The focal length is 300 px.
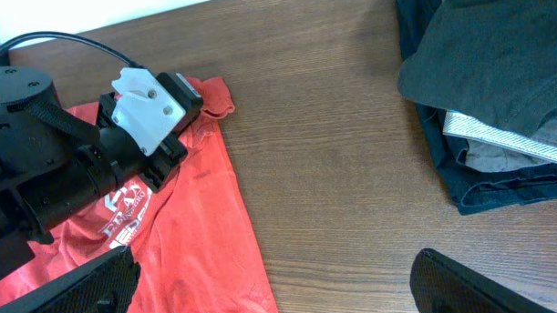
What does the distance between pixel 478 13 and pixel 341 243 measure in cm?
25.7

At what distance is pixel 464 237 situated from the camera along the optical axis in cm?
31.4

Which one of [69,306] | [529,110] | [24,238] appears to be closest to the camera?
[69,306]

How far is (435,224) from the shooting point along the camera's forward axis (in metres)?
0.323

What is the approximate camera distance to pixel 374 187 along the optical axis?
346 mm

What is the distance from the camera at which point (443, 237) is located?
1.045 feet

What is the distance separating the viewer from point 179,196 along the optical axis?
0.403 metres

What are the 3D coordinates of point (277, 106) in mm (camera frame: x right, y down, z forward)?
(-1, -68, 399)

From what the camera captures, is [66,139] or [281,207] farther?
[281,207]

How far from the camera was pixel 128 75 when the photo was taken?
10.10 inches

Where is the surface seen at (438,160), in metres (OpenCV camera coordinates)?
(0.164, 0.004, 0.305)

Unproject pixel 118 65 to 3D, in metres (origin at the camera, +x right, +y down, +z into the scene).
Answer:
(-0.271, -0.155, 0.492)

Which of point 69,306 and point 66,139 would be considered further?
point 66,139

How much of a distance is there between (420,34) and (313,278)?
30.9cm

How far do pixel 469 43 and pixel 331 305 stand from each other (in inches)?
11.58

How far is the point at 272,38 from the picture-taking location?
0.420 m

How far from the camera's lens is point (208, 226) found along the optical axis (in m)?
0.393

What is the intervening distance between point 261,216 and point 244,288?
9.0cm

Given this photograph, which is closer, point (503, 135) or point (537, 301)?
point (503, 135)

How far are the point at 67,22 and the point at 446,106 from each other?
60.5 centimetres

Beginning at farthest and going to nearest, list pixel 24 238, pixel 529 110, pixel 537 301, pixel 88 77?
pixel 88 77 → pixel 537 301 → pixel 529 110 → pixel 24 238

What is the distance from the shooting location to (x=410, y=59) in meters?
0.273

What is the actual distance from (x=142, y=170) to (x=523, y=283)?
0.396m
